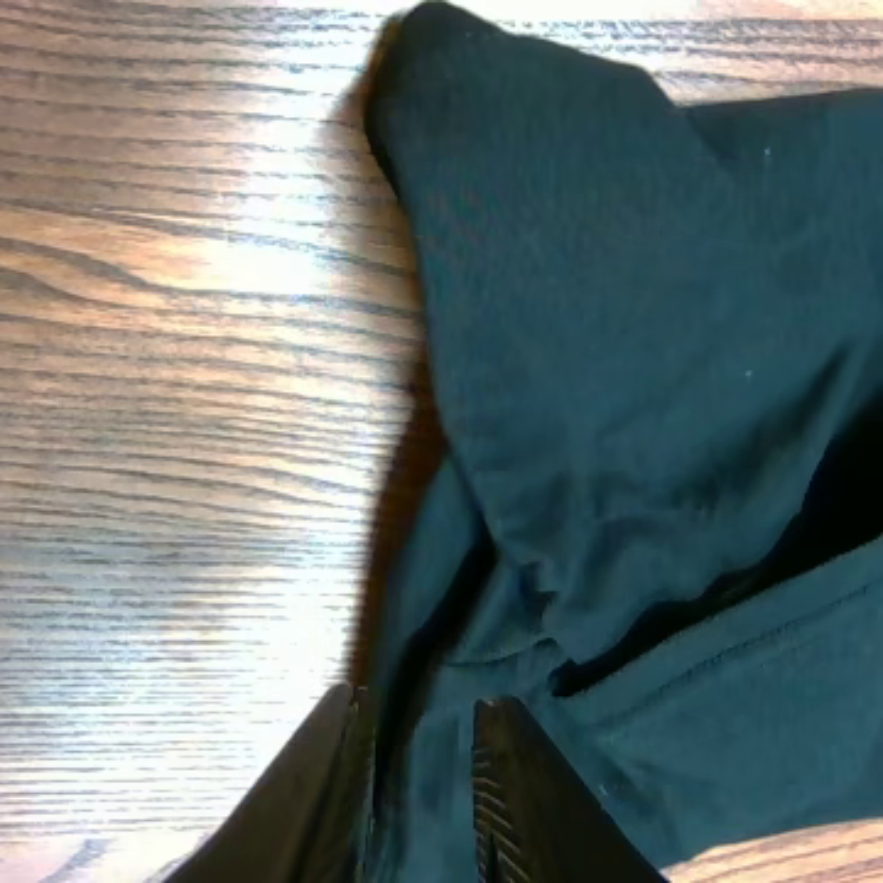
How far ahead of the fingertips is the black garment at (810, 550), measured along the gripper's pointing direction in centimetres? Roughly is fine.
11 centimetres.
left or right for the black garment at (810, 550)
Easy: right.
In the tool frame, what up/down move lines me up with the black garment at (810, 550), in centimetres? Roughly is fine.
Go 5 centimetres down.
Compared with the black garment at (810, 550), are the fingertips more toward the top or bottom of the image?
The fingertips are nearer the bottom of the image than the black garment at (810, 550).
